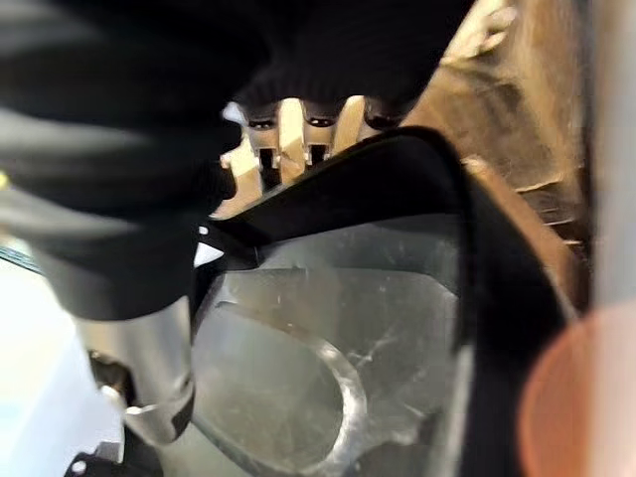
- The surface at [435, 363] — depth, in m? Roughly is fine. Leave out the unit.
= 0.11
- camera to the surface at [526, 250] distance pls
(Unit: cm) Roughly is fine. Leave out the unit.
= 7
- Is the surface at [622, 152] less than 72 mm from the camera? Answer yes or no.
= No.
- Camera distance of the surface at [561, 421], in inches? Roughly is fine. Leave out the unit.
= 3
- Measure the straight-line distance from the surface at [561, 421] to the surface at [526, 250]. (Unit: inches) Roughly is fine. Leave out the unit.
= 2
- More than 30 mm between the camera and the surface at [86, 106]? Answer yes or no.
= Yes.
